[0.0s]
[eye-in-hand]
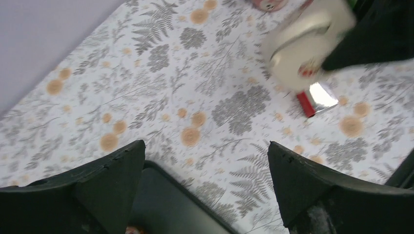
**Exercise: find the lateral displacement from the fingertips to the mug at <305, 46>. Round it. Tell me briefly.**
11 centimetres right to line up with the mug at <305, 46>.

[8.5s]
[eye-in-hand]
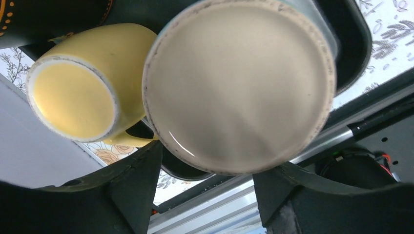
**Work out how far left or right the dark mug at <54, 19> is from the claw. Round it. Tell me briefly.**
It's 10 centimetres left.

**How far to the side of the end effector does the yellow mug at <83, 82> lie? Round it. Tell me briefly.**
Roughly 7 centimetres left.

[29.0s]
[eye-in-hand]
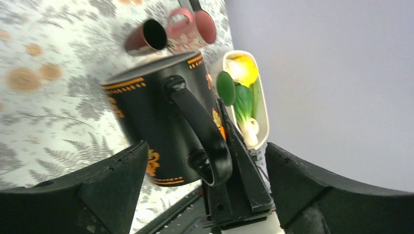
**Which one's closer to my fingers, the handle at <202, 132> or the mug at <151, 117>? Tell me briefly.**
the handle

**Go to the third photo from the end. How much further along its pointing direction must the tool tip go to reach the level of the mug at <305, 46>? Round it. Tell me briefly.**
I'd say 14 centimetres.

